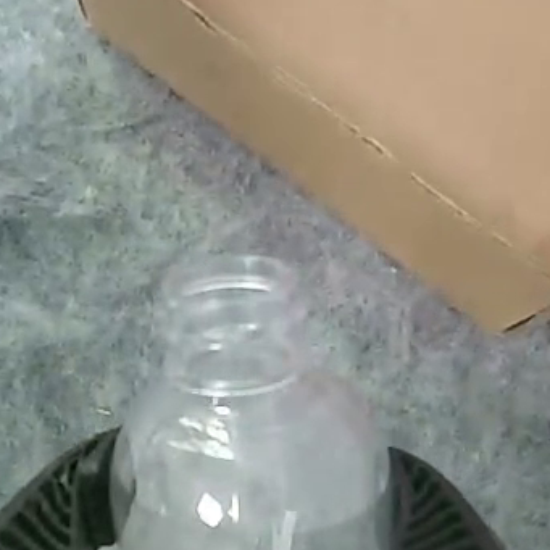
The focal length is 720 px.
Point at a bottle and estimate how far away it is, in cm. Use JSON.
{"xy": [250, 463], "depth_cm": 11.7}
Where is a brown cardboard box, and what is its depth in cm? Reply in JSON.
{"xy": [500, 113], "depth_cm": 21.1}
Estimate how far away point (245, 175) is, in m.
0.212
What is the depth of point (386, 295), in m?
0.206
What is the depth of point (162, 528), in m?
0.116
